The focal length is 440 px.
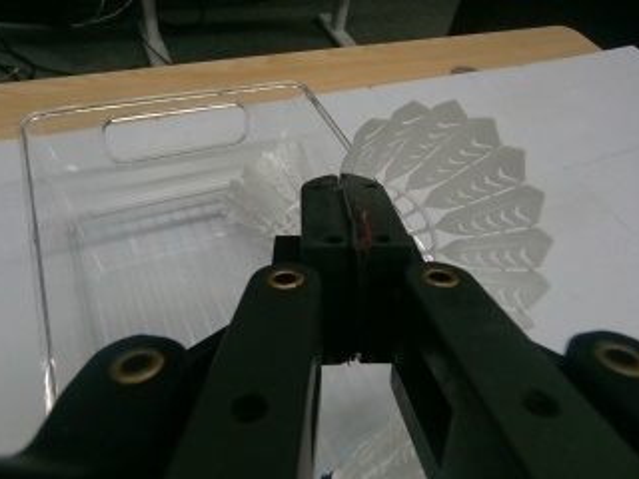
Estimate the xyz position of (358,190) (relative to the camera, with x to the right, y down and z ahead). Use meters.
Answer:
(0.011, -0.014, 0.121)

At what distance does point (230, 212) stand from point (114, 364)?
0.20 meters

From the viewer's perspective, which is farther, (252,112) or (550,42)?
(550,42)

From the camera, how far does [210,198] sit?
29.9 cm

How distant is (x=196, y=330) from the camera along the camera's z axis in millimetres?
240

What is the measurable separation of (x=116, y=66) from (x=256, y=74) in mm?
1222

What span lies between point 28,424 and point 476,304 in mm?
219

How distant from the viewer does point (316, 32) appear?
5.699 ft

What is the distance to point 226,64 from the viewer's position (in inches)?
16.85

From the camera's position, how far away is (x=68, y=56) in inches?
55.34

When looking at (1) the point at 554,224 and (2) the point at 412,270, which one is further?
(1) the point at 554,224

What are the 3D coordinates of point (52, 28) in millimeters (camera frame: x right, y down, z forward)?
(-937, -740, 1504)

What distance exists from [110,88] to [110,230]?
17.7 cm

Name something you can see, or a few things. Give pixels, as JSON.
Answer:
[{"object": "shuttlecock", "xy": [472, 200]}]

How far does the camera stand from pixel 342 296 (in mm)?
90

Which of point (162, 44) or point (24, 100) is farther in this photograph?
point (162, 44)

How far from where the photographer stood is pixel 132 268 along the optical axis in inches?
10.12

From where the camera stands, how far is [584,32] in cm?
70.4
